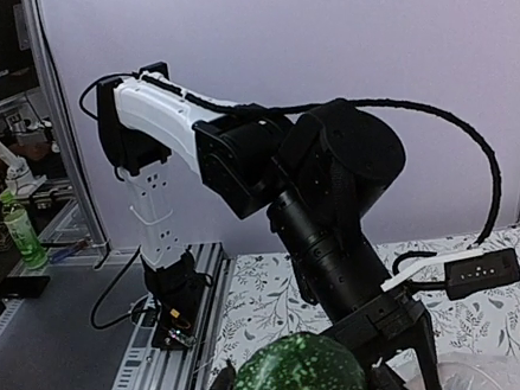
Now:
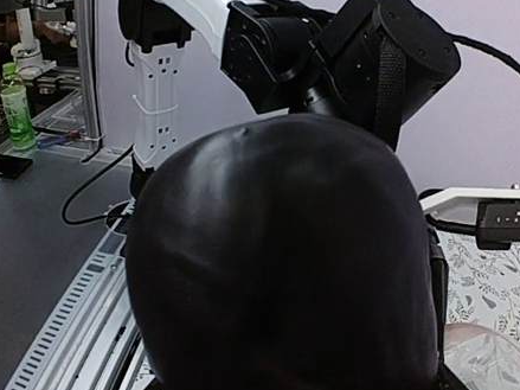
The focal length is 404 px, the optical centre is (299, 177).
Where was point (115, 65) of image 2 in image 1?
[104, 175]
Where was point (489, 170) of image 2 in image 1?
[469, 180]
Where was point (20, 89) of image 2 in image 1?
[21, 213]
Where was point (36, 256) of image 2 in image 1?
[76, 364]
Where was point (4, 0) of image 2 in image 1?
out of view
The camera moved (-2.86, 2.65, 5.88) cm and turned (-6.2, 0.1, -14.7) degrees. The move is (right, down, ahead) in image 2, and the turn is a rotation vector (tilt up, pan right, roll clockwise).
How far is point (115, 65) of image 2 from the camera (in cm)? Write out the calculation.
Match in image 1: (104, 175)
Lens distortion: too large to triangulate
Depth: about 76.7 cm
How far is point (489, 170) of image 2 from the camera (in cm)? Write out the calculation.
Match in image 1: (469, 180)
Lens distortion: too large to triangulate
Depth: about 79.5 cm
